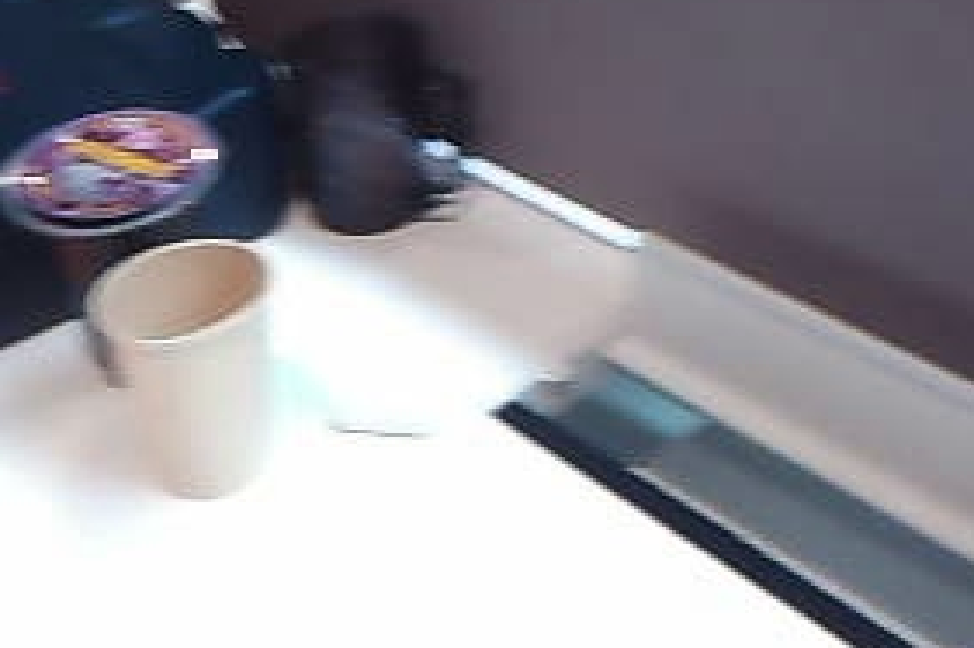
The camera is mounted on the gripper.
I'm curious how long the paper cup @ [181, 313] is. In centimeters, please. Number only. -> 10.7
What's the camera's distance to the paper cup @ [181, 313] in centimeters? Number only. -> 68.6
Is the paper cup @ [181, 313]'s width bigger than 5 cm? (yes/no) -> yes
